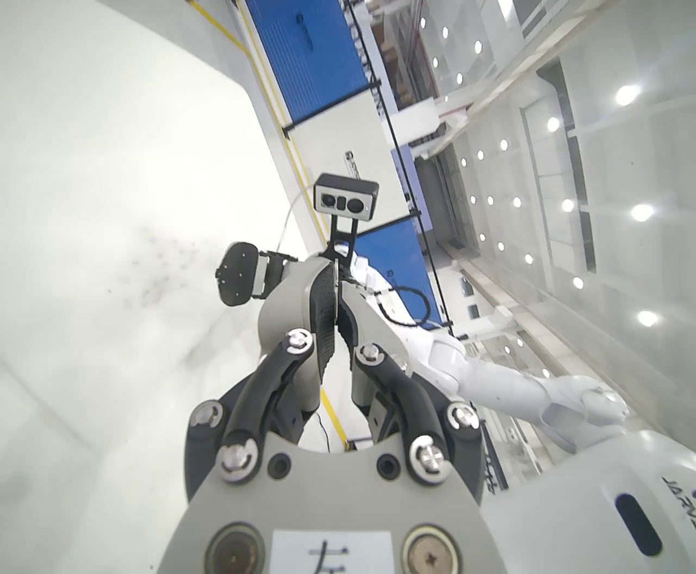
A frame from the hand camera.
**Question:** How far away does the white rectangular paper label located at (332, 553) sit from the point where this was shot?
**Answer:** I'd say 45 millimeters.

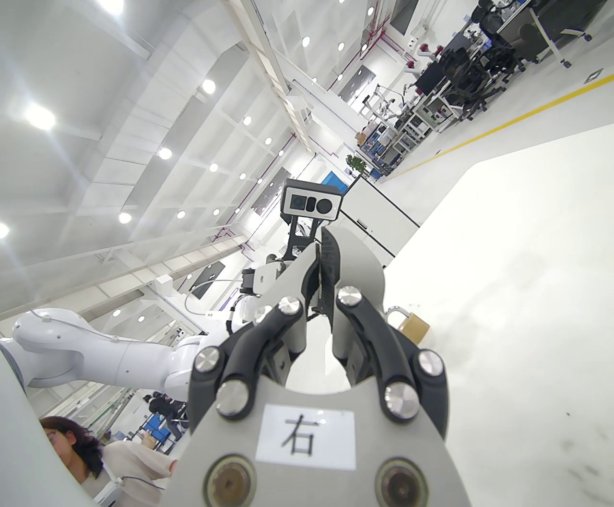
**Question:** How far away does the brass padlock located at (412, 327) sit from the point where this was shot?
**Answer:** I'd say 343 millimeters.

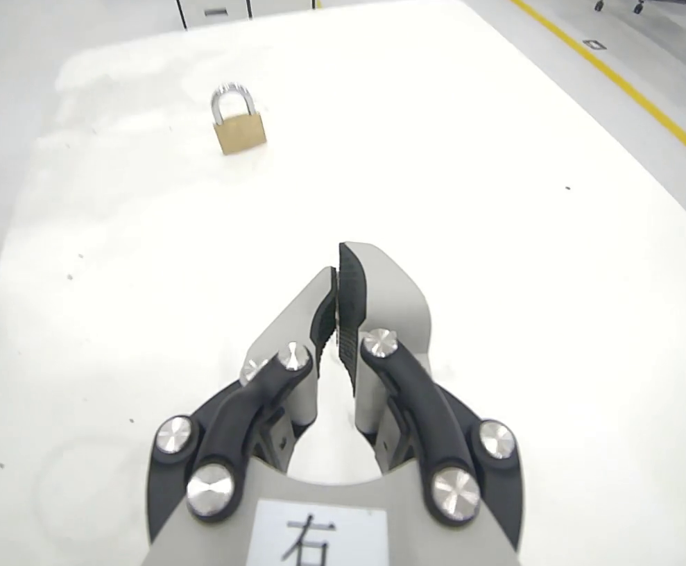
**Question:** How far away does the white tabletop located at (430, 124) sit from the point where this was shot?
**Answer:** I'd say 338 millimeters.

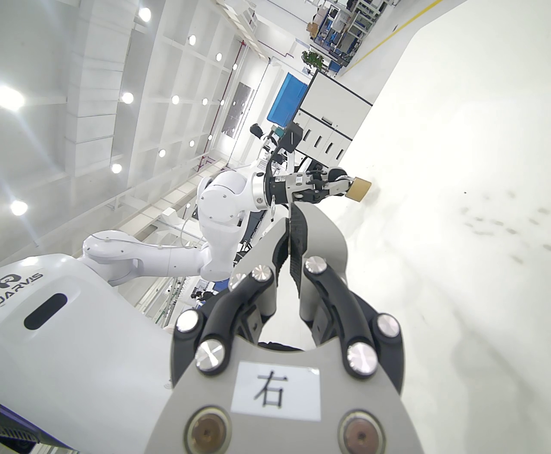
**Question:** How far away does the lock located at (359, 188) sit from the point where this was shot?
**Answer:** I'd say 382 millimeters.

